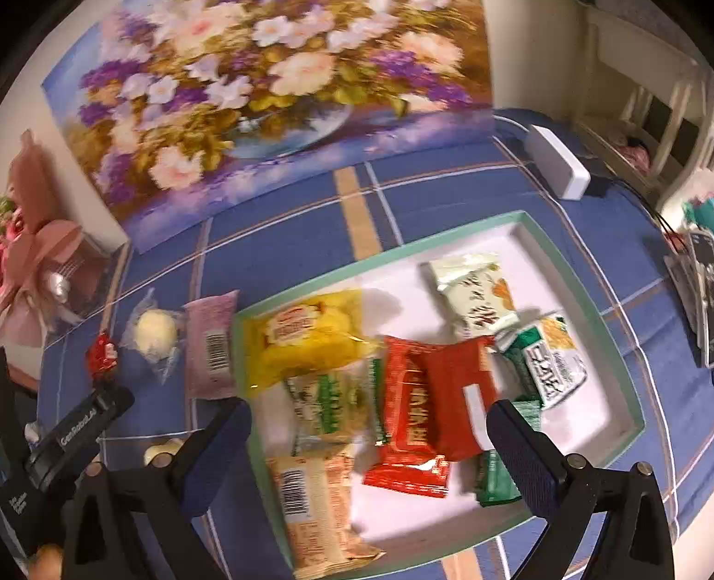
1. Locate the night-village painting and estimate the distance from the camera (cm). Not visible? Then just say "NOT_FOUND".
NOT_FOUND
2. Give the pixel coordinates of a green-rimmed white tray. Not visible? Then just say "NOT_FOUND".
(454, 232)
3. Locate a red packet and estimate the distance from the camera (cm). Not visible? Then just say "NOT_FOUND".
(436, 398), 16 centimetres
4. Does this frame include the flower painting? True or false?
true
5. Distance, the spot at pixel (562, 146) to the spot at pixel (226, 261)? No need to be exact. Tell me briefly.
Just about 44 centimetres.
